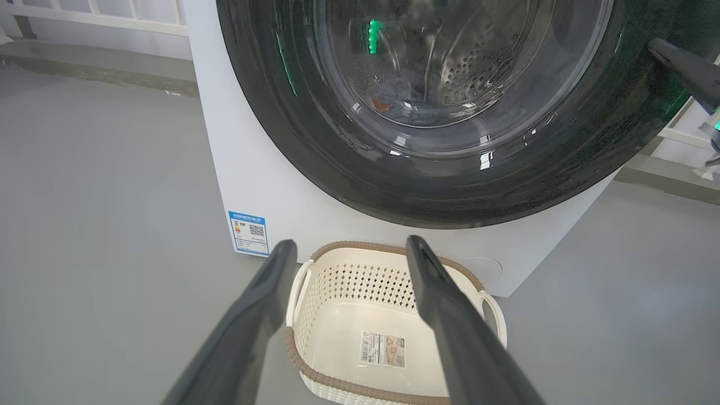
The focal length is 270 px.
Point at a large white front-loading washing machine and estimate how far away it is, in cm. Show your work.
Pixel: (441, 120)
Endpoints: (211, 148), (640, 148)
Span in the image = 640 − 211 = 429 px
Real span ≈ 52.9 cm
Distance = focal length × real span / span in the image = 270 × 52.9 / 429 = 33.3 cm
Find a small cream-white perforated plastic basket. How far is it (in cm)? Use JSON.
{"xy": [351, 304], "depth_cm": 50.5}
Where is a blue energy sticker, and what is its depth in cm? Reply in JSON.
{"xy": [246, 224], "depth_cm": 48.4}
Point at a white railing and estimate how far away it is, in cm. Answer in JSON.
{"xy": [133, 23], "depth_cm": 92.3}
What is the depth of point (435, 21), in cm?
29.8
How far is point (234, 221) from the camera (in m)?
0.484
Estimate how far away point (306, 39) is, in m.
0.300
